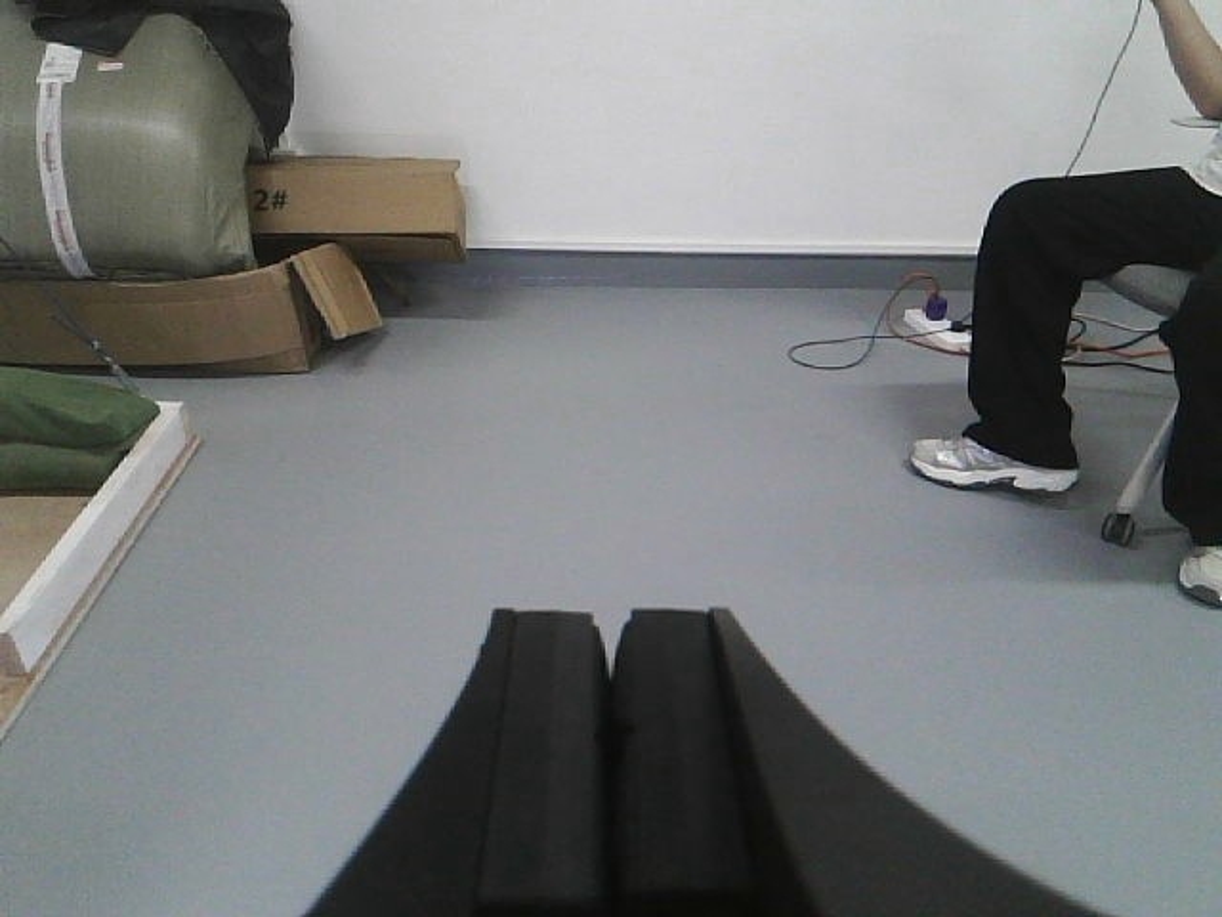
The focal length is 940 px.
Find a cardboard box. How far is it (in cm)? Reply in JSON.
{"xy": [388, 209], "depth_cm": 228.9}
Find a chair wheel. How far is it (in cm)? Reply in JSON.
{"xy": [1117, 526], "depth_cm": 168.8}
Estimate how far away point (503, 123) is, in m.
2.475
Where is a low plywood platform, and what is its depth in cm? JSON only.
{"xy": [52, 597], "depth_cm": 140.5}
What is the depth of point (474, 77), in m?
2.411
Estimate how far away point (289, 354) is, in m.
2.186
